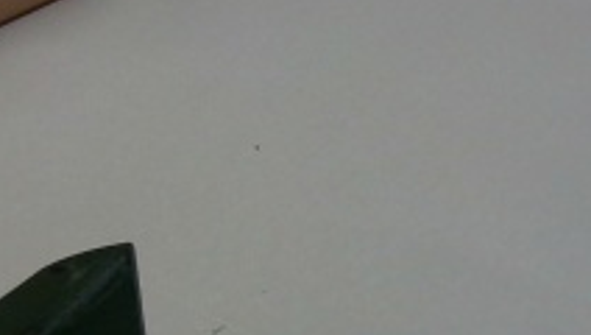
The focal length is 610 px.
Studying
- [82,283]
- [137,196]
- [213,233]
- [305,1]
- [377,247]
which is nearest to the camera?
[82,283]

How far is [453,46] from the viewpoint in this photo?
30.7 cm

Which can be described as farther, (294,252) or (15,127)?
(15,127)

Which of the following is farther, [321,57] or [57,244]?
[321,57]

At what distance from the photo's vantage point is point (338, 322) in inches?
7.22

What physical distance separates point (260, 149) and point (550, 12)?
0.580 feet

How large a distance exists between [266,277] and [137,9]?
268 millimetres

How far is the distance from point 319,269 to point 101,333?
131 millimetres

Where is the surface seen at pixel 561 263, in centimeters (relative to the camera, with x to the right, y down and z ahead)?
(8.5, 3.0, 18.3)

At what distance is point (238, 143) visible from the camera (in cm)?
27.2

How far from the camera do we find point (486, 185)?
8.63 inches

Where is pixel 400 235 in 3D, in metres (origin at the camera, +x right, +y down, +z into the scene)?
(0.037, 0.024, 0.208)

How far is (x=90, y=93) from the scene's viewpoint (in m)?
0.335

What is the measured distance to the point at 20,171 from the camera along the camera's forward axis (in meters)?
0.286

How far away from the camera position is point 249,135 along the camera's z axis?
276mm

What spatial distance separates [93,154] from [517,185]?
0.185 m

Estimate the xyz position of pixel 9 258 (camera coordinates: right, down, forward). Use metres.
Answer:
(-0.105, 0.034, 0.240)

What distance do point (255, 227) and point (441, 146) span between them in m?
0.082

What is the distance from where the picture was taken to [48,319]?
0.069m

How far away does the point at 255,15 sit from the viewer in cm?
37.9

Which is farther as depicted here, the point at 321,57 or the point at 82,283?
the point at 321,57

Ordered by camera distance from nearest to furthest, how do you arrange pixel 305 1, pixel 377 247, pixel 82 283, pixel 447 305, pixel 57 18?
pixel 82 283 < pixel 447 305 < pixel 377 247 < pixel 305 1 < pixel 57 18

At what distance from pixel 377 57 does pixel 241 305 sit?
0.537ft
